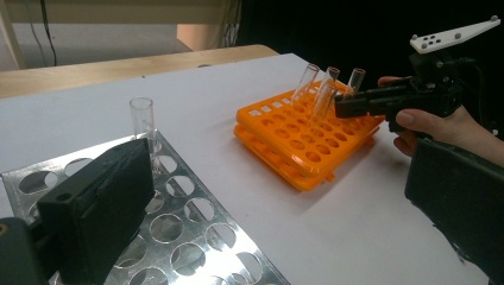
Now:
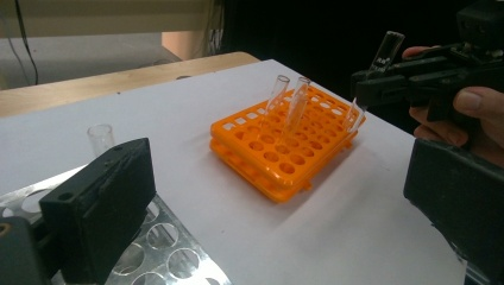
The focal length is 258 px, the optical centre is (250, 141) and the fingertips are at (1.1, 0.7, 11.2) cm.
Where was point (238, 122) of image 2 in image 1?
[263, 110]
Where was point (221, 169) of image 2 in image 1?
[245, 155]
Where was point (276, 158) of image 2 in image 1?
[302, 146]
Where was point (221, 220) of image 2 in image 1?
[245, 204]
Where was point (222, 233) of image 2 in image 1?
[246, 217]
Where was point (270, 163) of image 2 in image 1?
[296, 150]
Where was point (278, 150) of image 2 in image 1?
[304, 139]
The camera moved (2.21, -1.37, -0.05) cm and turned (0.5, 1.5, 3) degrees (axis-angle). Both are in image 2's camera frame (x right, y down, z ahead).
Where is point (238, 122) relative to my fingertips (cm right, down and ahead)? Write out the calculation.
In image 1: (263, 110)
Lens distortion: small
With the camera's turn undone = (263, 110) rotated by (-0.5, -1.5, -3) degrees = (255, 112)
Parallax in x = 255 - 238 = 17 px
Pixels from centre = 255 - 250 = 5 px
Depth = (focal length * move right - pixels from centre * move ahead) / parallax = (258 * 2.21 - 5 * (-0.05)) / 17 = (570.18 - (-0.25)) / 17 = 570.43 / 17 = 33.6 cm
Right of the camera = (x - centre x) * depth / focal length = (238 - 250) * 33.6 / 258 = -1.6 cm
Down from the camera = (y - centre y) * depth / focal length = (122 - 141) * 33.6 / 258 = -2.5 cm
From the fingertips = (right, down, depth) - fingertips = (-1.6, -2.5, 33.6) - (1.1, 0.7, 11.2) = (-2.7, -3.2, 22.4) cm
Between the fingers? no
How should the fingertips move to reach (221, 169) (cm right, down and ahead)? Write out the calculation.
In image 1: (245, 155)
Lens distortion: small
With the camera's turn undone = (245, 155) rotated by (-0.5, -1.5, -3) degrees = (239, 158)
Parallax in x = 239 - 221 = 18 px
Pixels from centre = 239 - 250 = -11 px
Depth = (focal length * move right - pixels from centre * move ahead) / parallax = (258 * 2.21 - (-11) * (-0.05)) / 18 = (570.18 - 0.55) / 18 = 569.63 / 18 = 31.6 cm
Right of the camera = (x - centre x) * depth / focal length = (221 - 250) * 31.6 / 258 = -3.6 cm
Down from the camera = (y - centre y) * depth / focal length = (169 - 141) * 31.6 / 258 = 3.4 cm
From the fingertips = (right, down, depth) - fingertips = (-3.6, 3.4, 31.6) - (1.1, 0.7, 11.2) = (-4.7, 2.7, 20.4) cm
Between the fingers? no
